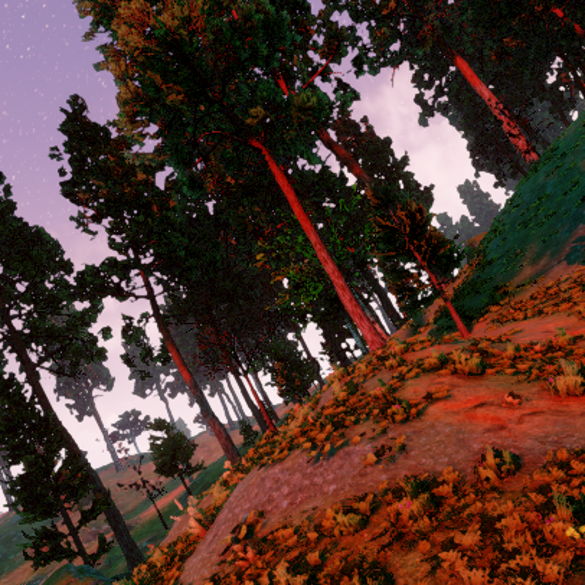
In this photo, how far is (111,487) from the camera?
78848mm

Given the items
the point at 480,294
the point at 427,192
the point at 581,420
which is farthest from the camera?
the point at 427,192

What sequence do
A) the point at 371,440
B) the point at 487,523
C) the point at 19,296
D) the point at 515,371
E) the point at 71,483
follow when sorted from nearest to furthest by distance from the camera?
1. the point at 487,523
2. the point at 371,440
3. the point at 515,371
4. the point at 71,483
5. the point at 19,296

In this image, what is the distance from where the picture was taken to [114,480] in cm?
8214

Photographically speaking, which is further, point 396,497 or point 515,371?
point 515,371

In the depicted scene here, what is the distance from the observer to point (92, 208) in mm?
33132

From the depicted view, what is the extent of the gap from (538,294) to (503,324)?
2.35m

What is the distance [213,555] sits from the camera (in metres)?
7.54

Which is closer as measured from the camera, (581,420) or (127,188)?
(581,420)

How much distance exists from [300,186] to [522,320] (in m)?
29.6

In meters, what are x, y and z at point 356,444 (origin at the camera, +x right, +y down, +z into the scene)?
(1.09, 2.54, 7.44)

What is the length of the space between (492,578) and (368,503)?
2.06 m

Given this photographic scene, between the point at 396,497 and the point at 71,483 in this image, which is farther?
the point at 71,483

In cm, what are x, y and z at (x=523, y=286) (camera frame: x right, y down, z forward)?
(887, -23, 1673)

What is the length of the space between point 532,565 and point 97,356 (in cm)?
4125

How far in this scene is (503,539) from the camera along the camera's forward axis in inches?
168

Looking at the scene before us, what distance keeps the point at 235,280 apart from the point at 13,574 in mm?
48115

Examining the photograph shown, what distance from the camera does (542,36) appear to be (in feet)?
112

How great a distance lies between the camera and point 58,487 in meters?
29.3

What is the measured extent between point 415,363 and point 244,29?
51.8 feet

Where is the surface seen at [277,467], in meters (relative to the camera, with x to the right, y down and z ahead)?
(-0.23, 3.18, 8.22)

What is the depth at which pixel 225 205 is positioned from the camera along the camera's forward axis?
44.3 metres

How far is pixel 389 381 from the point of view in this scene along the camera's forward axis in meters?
10.2
